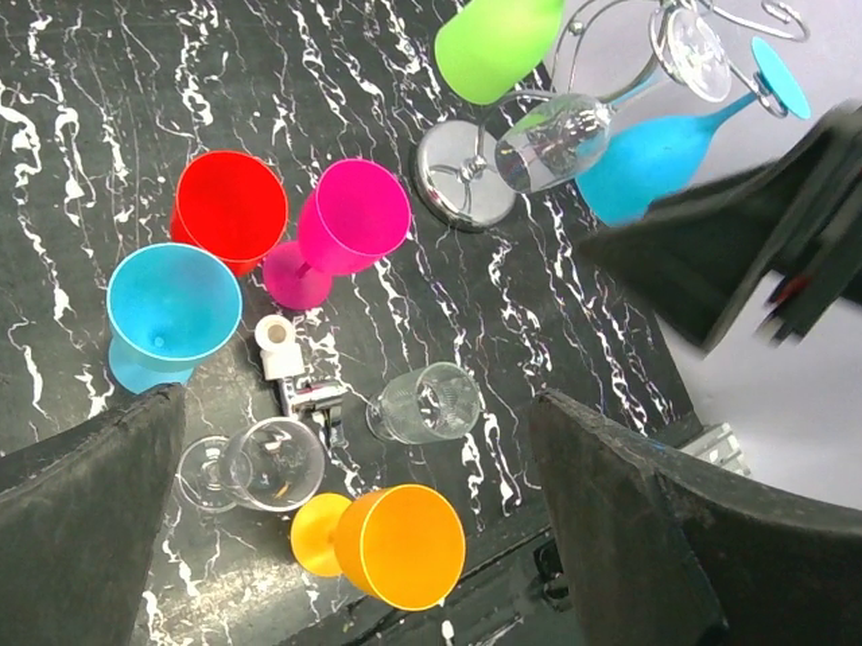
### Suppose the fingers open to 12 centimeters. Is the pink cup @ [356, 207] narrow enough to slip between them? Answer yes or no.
Yes.

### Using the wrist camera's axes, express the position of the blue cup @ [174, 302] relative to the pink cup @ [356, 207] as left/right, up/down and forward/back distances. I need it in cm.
13.8 centimeters left / 8.5 centimeters down / 6.3 centimeters back.

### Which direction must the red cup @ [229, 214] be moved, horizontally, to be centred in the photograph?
Right.

